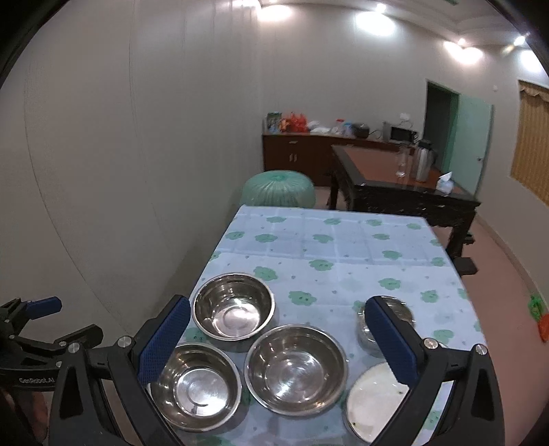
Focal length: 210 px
**Question:** Depth reading at pixel (281, 286) in centimeters?
**Answer:** Approximately 52.6 centimetres.

**Question:** Pixel (357, 291) or pixel (229, 329), which one's closer?
**Answer:** Pixel (229, 329).

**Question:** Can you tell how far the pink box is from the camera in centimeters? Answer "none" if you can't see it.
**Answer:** none

**Question:** Report the depth difference of pixel (291, 140) with respect to the white plate @ (374, 401). [centimeters]
Answer "none" if you can't see it.
**Answer:** Approximately 239.2 centimetres.

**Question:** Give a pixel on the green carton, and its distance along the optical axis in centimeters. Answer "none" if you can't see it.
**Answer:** none

